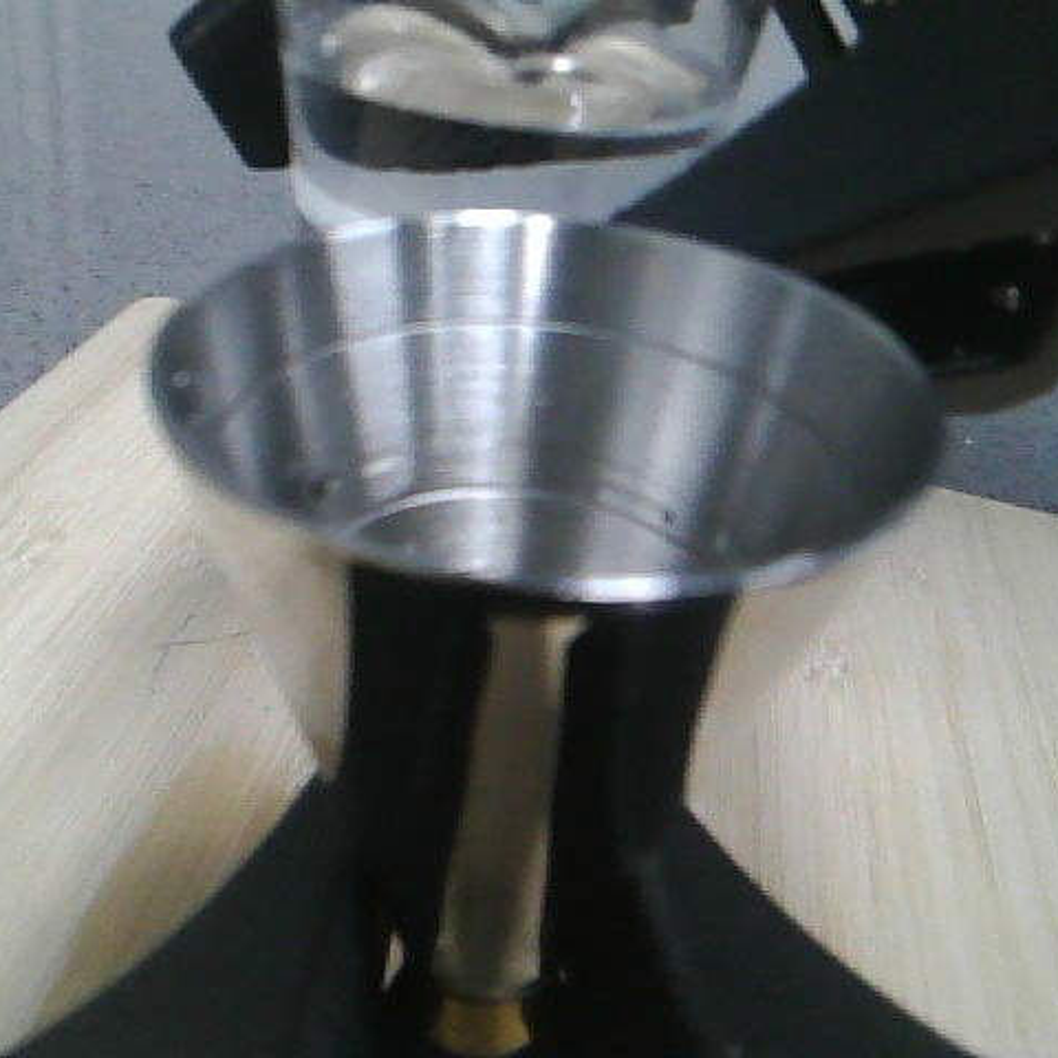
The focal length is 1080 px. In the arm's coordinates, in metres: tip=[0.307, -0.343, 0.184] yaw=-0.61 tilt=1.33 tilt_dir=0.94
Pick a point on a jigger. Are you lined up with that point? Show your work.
Jigger: at (499, 452)
Spot straight below the gripper: (484, 793)
Error right in the picture ≈ -0.005 m
Error up in the picture ≈ -0.005 m, ignoring height (the point only appears above the landing spot because of the viewpoint)
Picture right, in the arm's axes = (cos(yaw), sin(yaw)) = (cos(-0.61), sin(-0.61)) = (0.820, -0.573)
Picture up, in the arm's axes = (-sin(yaw), cos(yaw)) = (0.573, 0.820)
Move = error right × picture right + error up × picture up = -0.005 × (0.820, -0.573) + (-0.005) × (0.573, 0.820) = (-0.007, -0.001) m
Goal = tip + move = (0.307, -0.343) + (-0.007, -0.001) = (0.300, -0.344) m
Distance to move = √((-0.007)² + (-0.001)²) = 0.007 m
Lined up (within 0.02 m)? 0.007 < 0.02, so yes
